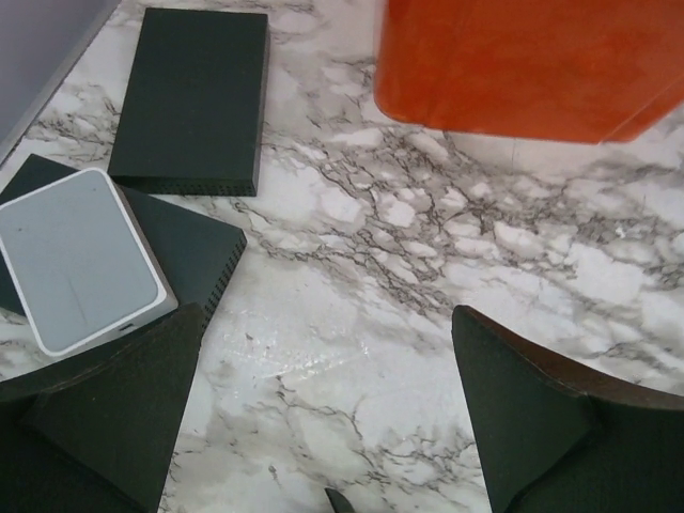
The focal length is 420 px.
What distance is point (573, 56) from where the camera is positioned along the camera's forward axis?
10.37 inches

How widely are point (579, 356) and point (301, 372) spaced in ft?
0.619

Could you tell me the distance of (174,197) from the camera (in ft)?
1.005

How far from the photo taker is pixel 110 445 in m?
0.091

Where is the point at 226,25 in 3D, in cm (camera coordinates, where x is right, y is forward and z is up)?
(-9.6, 33.5, 19.1)

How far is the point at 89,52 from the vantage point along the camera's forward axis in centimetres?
35.0

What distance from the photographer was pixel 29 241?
239 millimetres

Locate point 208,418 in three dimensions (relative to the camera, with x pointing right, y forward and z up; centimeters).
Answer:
(-8.4, 25.6, -9.6)

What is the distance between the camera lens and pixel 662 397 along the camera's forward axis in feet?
0.234

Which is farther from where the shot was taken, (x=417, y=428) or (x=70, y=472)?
(x=417, y=428)

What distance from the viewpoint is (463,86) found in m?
0.297

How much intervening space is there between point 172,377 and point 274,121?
258 millimetres

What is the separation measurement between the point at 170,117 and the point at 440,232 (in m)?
0.214

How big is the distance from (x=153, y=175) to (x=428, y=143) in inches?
8.18

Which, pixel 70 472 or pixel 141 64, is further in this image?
pixel 141 64

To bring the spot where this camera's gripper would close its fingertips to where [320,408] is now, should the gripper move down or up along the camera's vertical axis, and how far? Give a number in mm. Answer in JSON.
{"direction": "down", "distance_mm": 73}

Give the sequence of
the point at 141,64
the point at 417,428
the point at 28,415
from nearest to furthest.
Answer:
the point at 28,415 → the point at 417,428 → the point at 141,64

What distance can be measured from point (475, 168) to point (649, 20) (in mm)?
134

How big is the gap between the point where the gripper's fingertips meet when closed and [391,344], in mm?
140

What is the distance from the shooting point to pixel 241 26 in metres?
0.336

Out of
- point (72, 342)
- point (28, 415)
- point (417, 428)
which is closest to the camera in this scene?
point (28, 415)

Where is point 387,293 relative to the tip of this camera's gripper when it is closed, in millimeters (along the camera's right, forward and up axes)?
(36, 142, -3)

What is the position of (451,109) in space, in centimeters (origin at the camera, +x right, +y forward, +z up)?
(8.1, 32.1, 11.7)

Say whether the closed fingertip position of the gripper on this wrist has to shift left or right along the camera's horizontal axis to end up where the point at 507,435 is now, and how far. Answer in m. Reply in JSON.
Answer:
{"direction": "right", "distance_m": 0.045}

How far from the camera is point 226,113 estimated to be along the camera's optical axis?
305 millimetres

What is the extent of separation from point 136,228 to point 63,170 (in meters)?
0.080

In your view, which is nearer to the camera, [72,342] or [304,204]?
[72,342]
